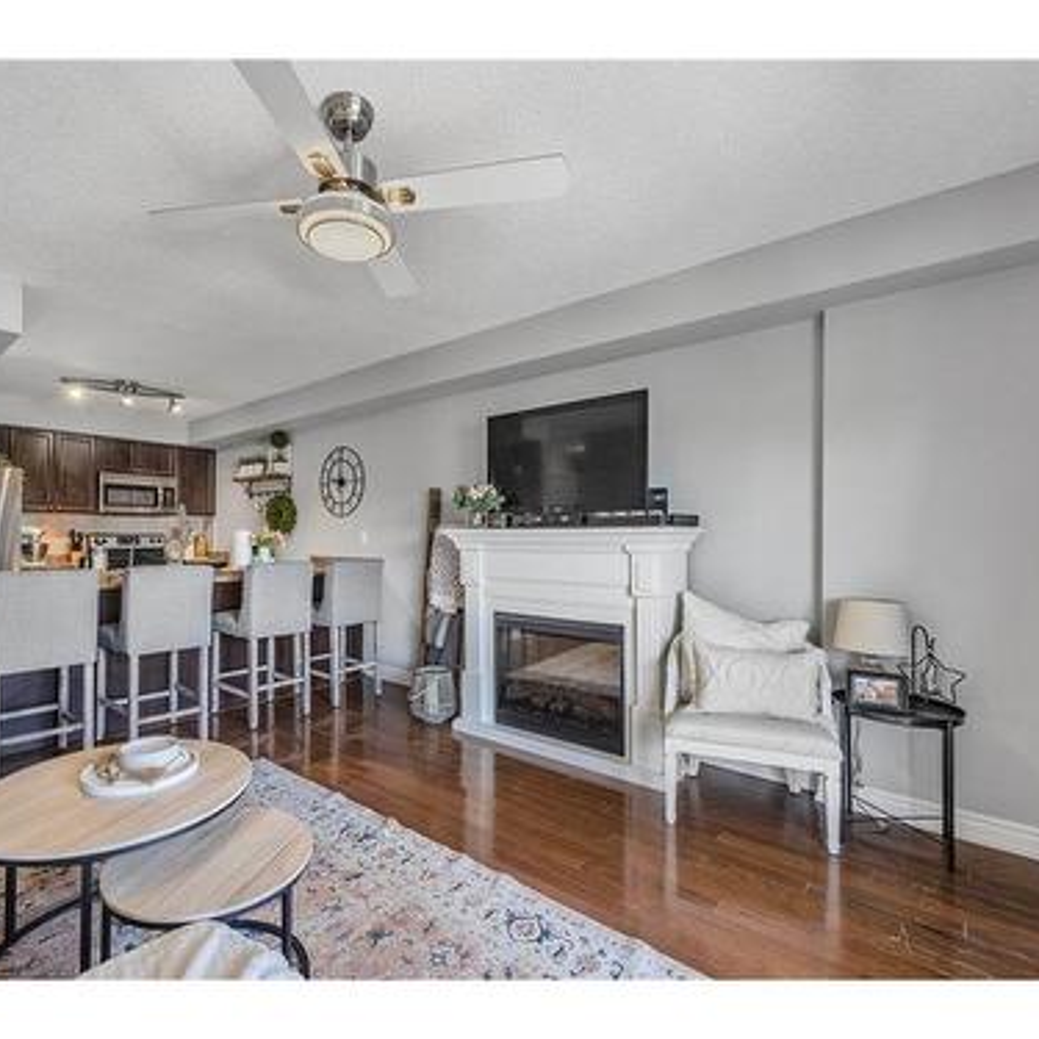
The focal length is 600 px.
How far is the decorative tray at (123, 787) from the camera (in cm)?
171.2
